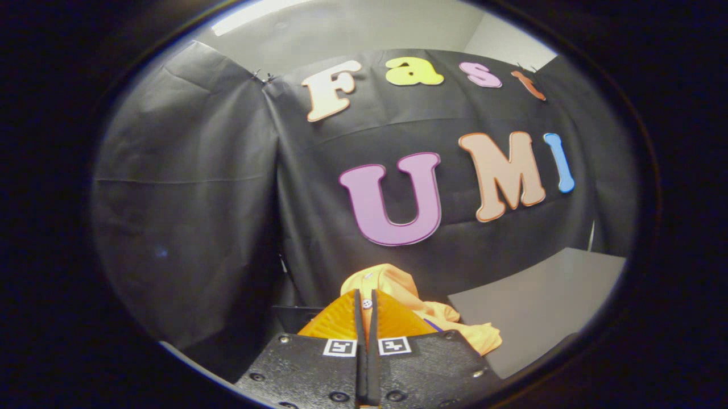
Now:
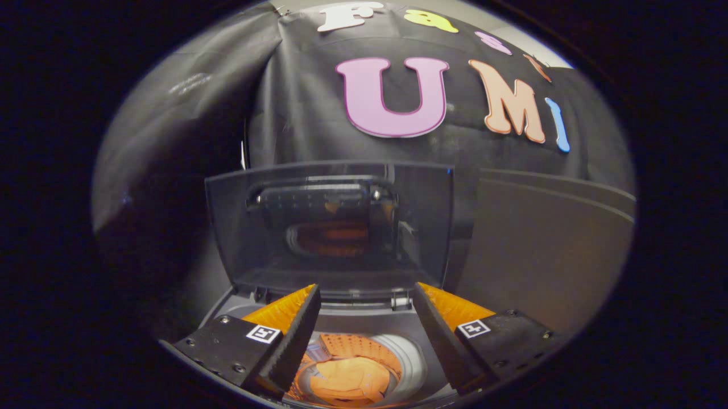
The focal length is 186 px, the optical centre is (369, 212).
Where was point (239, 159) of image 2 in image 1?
[283, 271]
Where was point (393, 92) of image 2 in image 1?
[393, 204]
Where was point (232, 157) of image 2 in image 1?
[277, 272]
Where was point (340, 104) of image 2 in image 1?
[352, 218]
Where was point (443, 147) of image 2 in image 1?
[443, 245]
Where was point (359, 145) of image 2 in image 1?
[374, 253]
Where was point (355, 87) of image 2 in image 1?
[360, 203]
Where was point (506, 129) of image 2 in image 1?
[500, 212]
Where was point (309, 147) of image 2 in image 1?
[335, 258]
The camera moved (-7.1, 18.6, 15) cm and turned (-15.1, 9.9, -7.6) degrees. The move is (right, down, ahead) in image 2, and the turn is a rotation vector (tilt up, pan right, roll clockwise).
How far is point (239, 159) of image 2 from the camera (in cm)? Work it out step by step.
Match in image 1: (283, 271)
Lens distortion: too large to triangulate
Depth ≈ 36.0 cm
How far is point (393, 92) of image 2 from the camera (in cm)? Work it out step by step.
Match in image 1: (393, 204)
Lens distortion: too large to triangulate
Depth ≈ 38.5 cm
